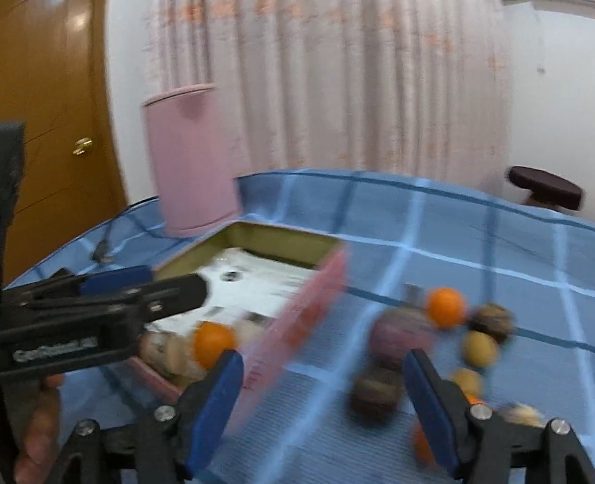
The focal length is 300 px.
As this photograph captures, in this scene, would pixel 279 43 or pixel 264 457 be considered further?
pixel 279 43

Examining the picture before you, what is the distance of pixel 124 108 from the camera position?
34.96 inches

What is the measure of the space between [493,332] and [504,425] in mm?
158

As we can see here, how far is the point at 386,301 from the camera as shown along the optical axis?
259 mm

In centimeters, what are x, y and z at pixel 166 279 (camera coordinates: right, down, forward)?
(-6.5, 1.7, 13.3)

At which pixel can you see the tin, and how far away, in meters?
[302,316], 0.211 meters

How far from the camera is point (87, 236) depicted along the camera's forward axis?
43.6cm

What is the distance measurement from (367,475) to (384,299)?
0.542 ft

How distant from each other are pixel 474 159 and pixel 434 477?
221.4 cm

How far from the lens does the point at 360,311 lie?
0.250 m

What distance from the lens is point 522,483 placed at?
8.6 cm

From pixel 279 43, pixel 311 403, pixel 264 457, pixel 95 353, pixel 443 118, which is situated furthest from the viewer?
pixel 443 118

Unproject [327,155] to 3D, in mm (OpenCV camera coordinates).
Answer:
(129, -392, 1286)

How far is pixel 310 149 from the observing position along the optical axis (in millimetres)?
1260

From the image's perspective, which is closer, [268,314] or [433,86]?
[268,314]

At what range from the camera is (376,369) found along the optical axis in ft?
0.549

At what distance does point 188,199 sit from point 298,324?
11.57 inches

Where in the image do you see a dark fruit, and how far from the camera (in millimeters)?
(374,395), 150 millimeters

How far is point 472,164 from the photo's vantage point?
1.822 metres
